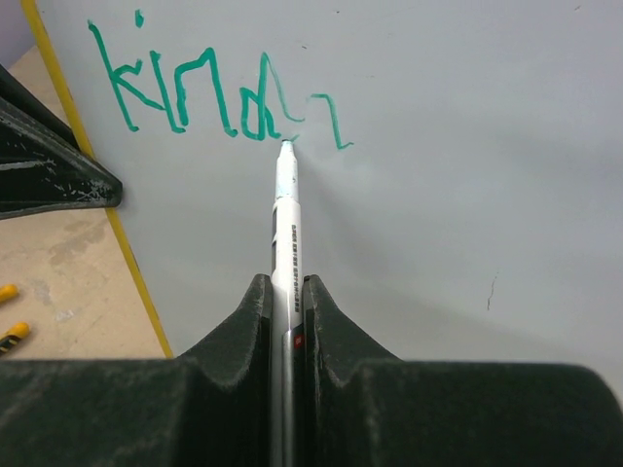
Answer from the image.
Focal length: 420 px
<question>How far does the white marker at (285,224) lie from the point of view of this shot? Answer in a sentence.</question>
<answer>From where the picture was taken, the white marker at (285,224) is about 14.5 cm away.</answer>
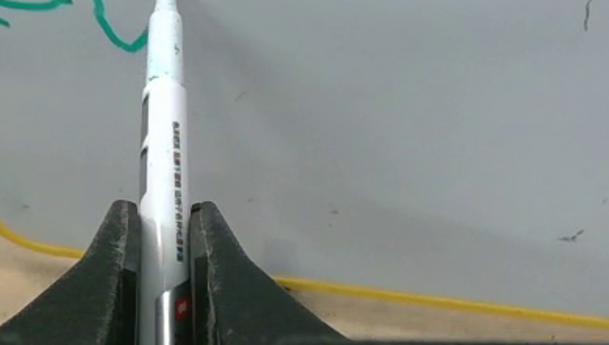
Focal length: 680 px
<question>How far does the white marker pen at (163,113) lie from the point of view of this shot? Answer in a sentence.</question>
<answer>From where the picture was taken, the white marker pen at (163,113) is about 14.0 cm away.</answer>
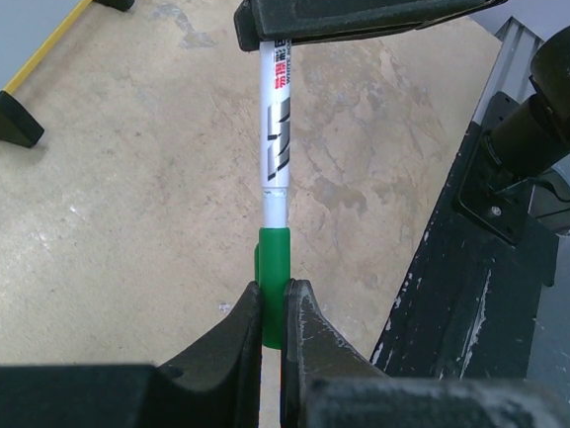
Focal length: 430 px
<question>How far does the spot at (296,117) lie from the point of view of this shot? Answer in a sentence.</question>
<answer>From where the picture was taken, the spot at (296,117) is about 35.4 cm away.</answer>
